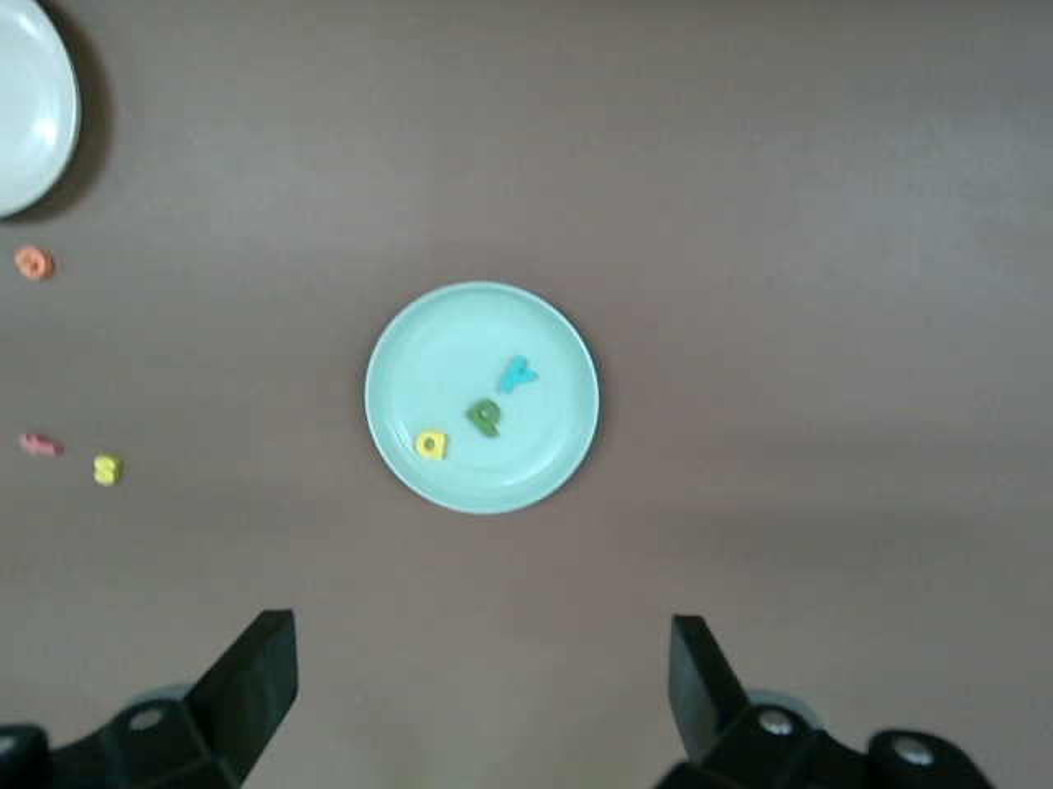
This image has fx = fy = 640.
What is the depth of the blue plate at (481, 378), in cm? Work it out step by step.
True size ≈ 19.9 cm
Edges: (366, 398), (598, 398)
Apparent size = 598 − 366 = 232 px
Distance from the camera = focal length × true size / apparent size = 640 × 19.9 / 232 = 54.9 cm
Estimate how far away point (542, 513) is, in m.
0.58
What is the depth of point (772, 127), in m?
0.51
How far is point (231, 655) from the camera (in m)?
0.13
